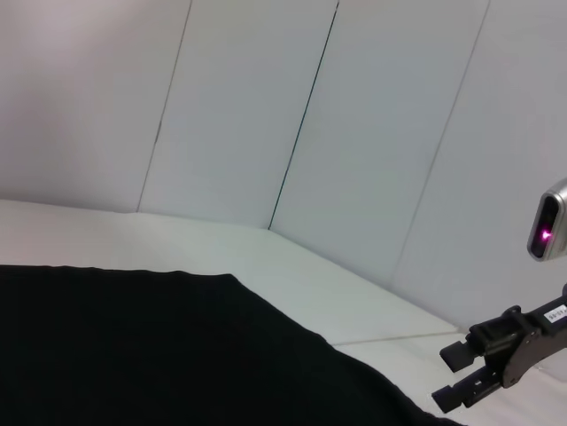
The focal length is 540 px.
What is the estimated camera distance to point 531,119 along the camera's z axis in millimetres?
986

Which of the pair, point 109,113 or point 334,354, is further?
point 109,113

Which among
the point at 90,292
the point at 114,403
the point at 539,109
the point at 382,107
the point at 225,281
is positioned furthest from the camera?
the point at 382,107

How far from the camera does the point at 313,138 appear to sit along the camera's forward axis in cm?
130.9

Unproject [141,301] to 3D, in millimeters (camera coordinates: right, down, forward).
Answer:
(-169, 105, 672)

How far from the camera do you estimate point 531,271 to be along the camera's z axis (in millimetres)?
965

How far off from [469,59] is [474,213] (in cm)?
30.4

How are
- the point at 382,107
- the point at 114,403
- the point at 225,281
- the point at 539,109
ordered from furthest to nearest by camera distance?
the point at 382,107
the point at 539,109
the point at 225,281
the point at 114,403

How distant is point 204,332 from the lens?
63.7 cm

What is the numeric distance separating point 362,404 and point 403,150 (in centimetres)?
68.7

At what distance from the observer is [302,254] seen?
4.007 ft

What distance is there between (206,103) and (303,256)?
395 millimetres

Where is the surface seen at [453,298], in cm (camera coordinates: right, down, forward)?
(34.1, 16.0, 105.4)

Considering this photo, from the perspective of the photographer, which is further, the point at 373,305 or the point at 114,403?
the point at 373,305

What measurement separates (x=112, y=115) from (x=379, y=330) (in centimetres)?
62.6

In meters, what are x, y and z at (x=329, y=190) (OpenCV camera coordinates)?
(0.122, -0.061, 1.270)

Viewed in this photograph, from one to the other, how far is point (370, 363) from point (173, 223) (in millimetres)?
569

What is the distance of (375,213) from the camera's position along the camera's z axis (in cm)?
118.5

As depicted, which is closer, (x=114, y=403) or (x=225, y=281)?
(x=114, y=403)

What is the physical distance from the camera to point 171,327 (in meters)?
0.623

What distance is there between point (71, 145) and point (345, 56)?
2.124 ft

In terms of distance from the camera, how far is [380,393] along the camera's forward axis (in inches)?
24.27

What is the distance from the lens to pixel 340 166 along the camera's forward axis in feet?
4.108
